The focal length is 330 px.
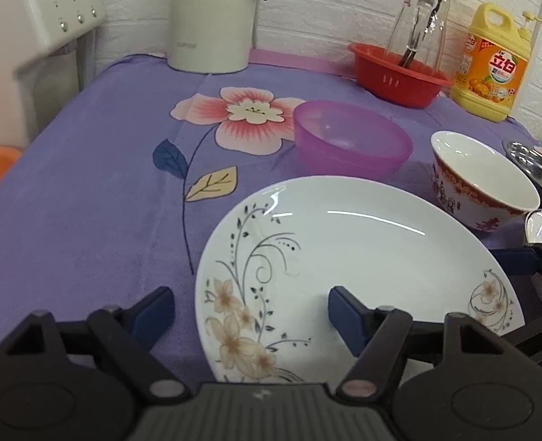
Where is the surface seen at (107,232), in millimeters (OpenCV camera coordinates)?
(-99, 7, 182)

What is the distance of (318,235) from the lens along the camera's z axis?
18.2 centimetres

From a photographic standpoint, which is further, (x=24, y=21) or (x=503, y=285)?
(x=24, y=21)

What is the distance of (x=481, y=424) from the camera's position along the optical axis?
4.3 centimetres

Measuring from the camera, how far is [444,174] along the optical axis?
22.0 centimetres

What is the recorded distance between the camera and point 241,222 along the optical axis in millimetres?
163

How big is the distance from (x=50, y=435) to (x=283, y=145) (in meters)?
0.282

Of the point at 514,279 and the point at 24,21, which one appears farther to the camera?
the point at 24,21

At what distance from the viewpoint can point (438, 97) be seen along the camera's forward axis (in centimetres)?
54.4

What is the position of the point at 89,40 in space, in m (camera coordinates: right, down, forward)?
(-0.334, -0.329, 0.468)

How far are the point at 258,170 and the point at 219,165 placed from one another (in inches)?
1.24

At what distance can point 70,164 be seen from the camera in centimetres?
22.7

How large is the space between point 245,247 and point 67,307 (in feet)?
0.324

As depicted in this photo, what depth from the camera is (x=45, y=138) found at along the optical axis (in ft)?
0.824

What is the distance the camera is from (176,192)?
0.723 ft

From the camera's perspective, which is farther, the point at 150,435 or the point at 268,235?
the point at 268,235

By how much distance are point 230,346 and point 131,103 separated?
0.297 metres

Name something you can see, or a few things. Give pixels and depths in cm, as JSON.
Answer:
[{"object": "yellow detergent bottle", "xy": [491, 61], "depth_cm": 46.4}, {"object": "purple plastic bowl", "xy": [351, 139], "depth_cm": 29.0}, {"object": "red basket", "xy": [399, 72], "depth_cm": 41.1}]
